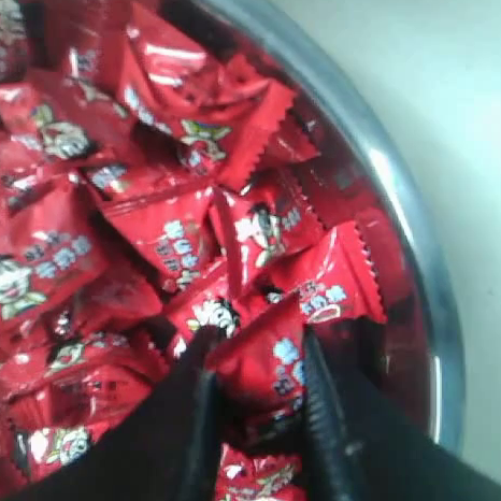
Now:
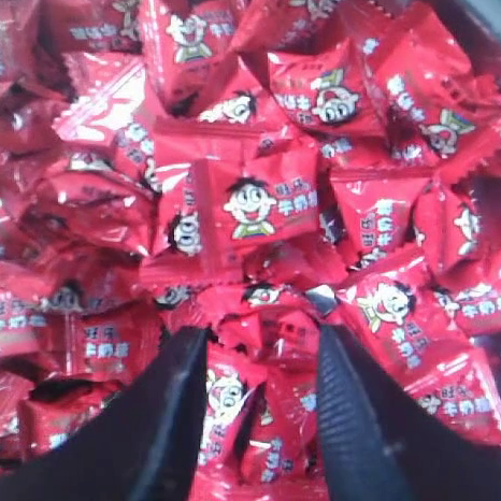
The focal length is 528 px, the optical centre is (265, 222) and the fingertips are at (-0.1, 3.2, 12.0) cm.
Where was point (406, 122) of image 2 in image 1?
[165, 132]
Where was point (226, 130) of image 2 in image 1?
out of view
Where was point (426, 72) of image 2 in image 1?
[154, 78]
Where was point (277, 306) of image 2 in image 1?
[77, 366]
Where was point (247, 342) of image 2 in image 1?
[43, 417]
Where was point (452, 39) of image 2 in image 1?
[172, 30]
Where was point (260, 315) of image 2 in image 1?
[52, 385]
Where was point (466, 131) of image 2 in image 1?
[222, 135]
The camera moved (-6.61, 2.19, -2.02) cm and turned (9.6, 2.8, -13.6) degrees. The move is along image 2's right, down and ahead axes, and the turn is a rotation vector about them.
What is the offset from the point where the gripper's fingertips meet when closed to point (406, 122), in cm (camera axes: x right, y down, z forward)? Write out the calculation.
In image 1: (165, 132)
Lens distortion: small
Without the rotation = (165, 132) rotated by (-9.6, -2.8, 13.6) degrees = (154, 196)
Parallax in x = 154 - 406 = -252 px
Pixels from centre = 154 - 265 = -111 px
Depth = (focal length · move right - pixels from centre · move ahead) / parallax = (528 · (-6.61) - (-111) · (-2.02)) / (-252) = (-3490.08 - 224.22) / (-252) = -3714.3 / (-252) = 14.7 cm
Right of the camera = (x - centre x) · depth / focal length = (406 - 265) · 14.7 / 528 = 3.9 cm
Down from the camera = (y - centre y) · depth / focal length = (122 - 222) · 14.7 / 528 = -2.8 cm
From the fingertips = (right, down, depth) - fingertips = (3.9, -2.8, 14.7) - (-0.1, 3.2, 12.0) = (4.0, -6.0, 2.7) cm
Would closing now pinch that exact spot? no
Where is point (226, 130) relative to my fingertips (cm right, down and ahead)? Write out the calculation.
In image 1: out of view, so can't triangulate
Estimated depth ≈ 14.2 cm
Right of the camera = (x - centre x) · depth / focal length = (226 - 265) · 14.2 / 528 = -1.0 cm
Down from the camera = (y - centre y) · depth / focal length = (130 - 222) · 14.2 / 528 = -2.5 cm
From the fingertips = (right, down, depth) - fingertips = (-1.0, -2.5, 14.2) - (-0.1, 3.2, 12.0) = (-0.9, -5.7, 2.2) cm
Would closing now pinch that exact spot? no
